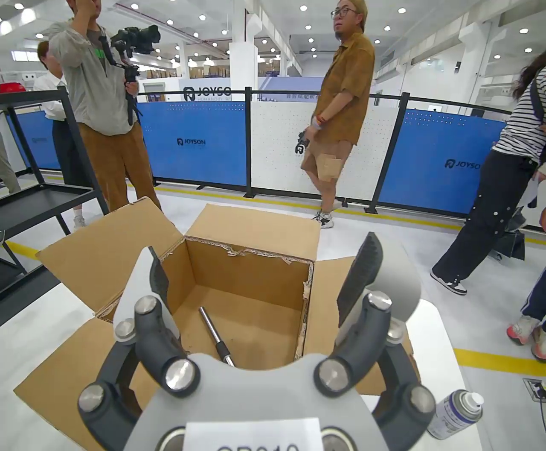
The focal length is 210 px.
Input: Which one is closer up, pixel 390,316 or the rod at 214,333?
Output: pixel 390,316
Input: Between pixel 97,265 and pixel 350,97, what's closest to the camera?
Output: pixel 97,265
Input: Estimate how far from the lens pixel 208,151 is. (in metres) No need to be exact. Leave out the unit.
Output: 2.56
Input: Given pixel 289,111 and pixel 444,247, return the one farther from the camera.
Output: pixel 289,111
Input: What's the straight distance from pixel 350,97 over to the rod at 214,333? (in metres) No need to be exact. Leave out the unit.
Output: 1.55
